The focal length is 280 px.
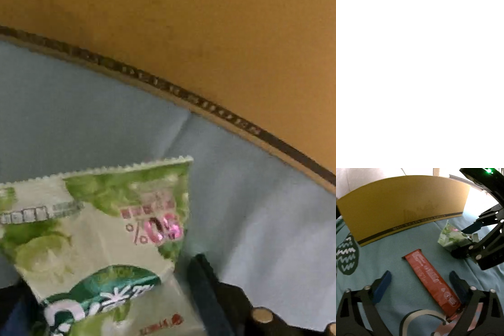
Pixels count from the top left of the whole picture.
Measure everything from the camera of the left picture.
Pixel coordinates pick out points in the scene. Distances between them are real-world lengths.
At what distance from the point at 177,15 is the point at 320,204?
0.115 meters

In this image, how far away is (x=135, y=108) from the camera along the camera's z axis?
13.7 cm

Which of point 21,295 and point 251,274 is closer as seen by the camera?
point 21,295

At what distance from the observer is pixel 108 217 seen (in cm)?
7.6

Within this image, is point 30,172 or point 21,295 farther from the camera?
point 30,172

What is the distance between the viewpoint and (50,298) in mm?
68

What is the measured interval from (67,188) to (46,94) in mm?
84

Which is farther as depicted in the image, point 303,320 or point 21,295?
point 303,320

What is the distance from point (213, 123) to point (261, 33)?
65 mm

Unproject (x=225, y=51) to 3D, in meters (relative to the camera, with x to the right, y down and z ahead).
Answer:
(0.021, -0.041, 0.092)

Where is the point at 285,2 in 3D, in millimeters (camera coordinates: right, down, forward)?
(35, -46, 63)

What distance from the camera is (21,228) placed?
70 millimetres

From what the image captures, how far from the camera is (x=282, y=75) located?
0.090 meters

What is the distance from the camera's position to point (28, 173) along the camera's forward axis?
0.391 ft

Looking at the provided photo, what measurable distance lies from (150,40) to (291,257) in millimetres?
116

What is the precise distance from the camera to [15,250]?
6.8 cm

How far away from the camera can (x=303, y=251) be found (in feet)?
0.408
